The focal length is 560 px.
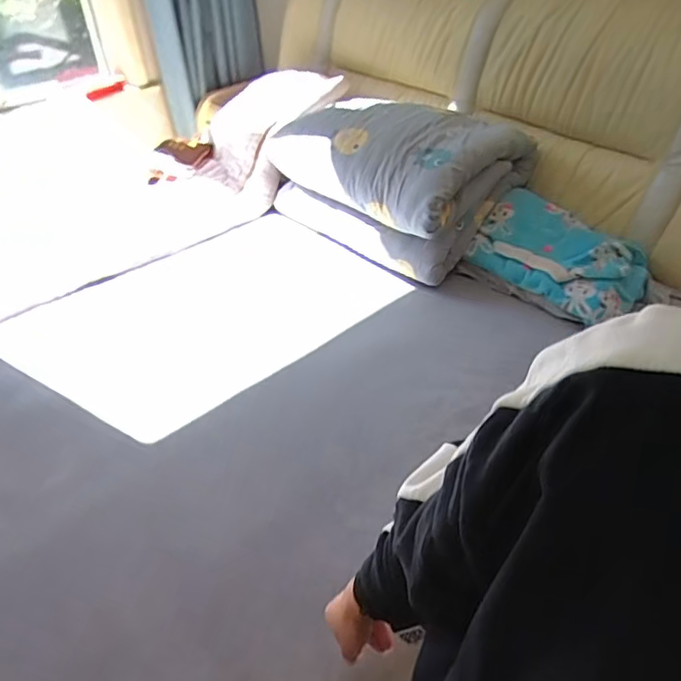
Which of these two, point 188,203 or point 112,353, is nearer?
point 112,353

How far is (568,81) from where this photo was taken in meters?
1.61

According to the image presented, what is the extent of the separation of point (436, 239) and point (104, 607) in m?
1.06

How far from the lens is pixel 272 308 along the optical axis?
6.054ft

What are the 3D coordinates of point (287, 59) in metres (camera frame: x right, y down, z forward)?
(-0.246, -1.300, 2.579)

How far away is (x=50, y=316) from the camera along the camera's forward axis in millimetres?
1546

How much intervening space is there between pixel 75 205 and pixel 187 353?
2.720 ft

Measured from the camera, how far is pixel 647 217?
4.765 ft

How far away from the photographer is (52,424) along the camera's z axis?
3.722ft

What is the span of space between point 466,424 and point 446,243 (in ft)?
1.64

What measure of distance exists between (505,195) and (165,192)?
122.4 centimetres

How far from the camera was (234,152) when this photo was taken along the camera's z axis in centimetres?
197.3

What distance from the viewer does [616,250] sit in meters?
1.33

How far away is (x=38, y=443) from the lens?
1.10 meters

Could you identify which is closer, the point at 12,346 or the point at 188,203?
the point at 12,346

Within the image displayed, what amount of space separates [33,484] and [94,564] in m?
0.22

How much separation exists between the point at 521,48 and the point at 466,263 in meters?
0.56

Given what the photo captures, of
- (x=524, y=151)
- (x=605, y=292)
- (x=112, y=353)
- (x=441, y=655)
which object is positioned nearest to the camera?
(x=441, y=655)

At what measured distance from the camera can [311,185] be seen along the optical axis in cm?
165.6

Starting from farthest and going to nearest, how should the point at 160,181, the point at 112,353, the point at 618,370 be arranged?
1. the point at 160,181
2. the point at 112,353
3. the point at 618,370

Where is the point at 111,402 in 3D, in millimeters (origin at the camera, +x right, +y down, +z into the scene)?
(-704, 192, 1714)

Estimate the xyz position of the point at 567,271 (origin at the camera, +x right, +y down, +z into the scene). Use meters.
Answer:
(0.541, -0.165, 1.326)

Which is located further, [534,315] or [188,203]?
[188,203]
